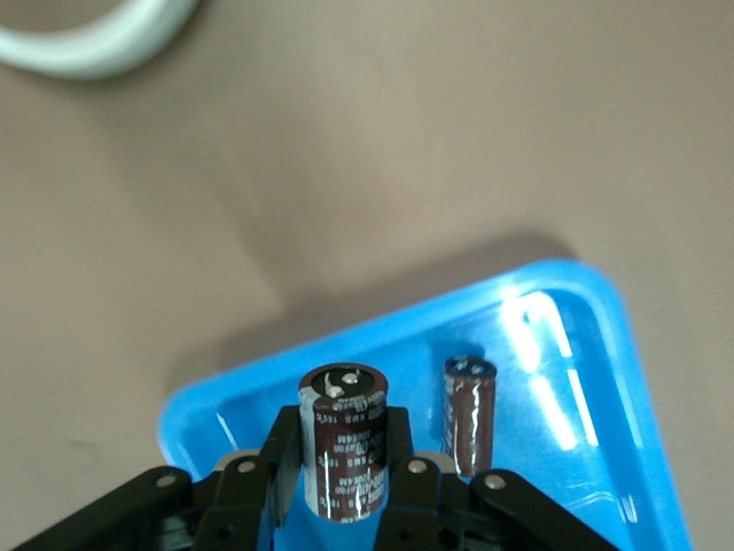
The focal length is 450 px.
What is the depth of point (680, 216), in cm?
23.3
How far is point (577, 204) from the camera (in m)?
0.23
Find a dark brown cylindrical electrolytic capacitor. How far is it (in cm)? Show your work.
Pixel: (342, 396)
Edge pixels: (343, 363), (343, 521)
Span in the image = 521 - 363 = 158 px
Actual span ~ 5.3 cm
Depth = focal length * actual span / span in the image = 450 * 5.3 / 158 = 15.1 cm
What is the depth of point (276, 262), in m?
0.25
